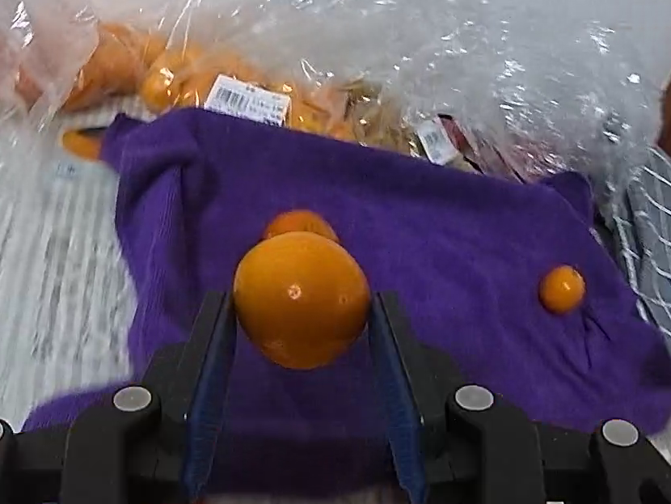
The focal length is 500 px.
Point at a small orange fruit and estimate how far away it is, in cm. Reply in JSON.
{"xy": [301, 294], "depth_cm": 10.8}
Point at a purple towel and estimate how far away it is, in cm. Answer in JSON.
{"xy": [463, 246], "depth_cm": 34.6}
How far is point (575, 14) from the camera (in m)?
0.508
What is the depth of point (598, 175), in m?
0.420
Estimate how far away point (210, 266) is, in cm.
25.5
